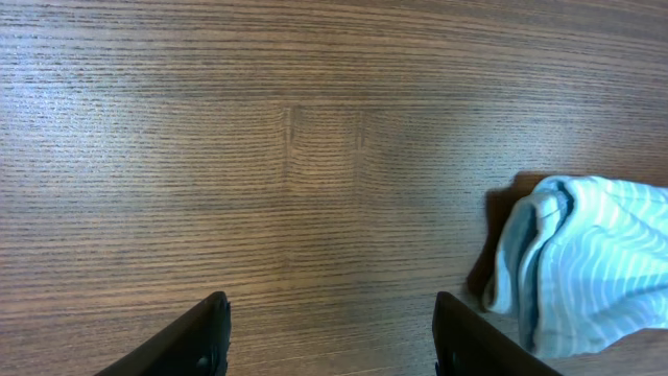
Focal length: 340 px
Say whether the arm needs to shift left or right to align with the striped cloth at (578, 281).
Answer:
right
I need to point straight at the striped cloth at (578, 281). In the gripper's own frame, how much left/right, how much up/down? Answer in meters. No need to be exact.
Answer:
right: 0.15 m and down: 0.07 m
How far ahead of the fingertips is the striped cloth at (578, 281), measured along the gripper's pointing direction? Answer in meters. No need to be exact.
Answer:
approx. 0.09 m
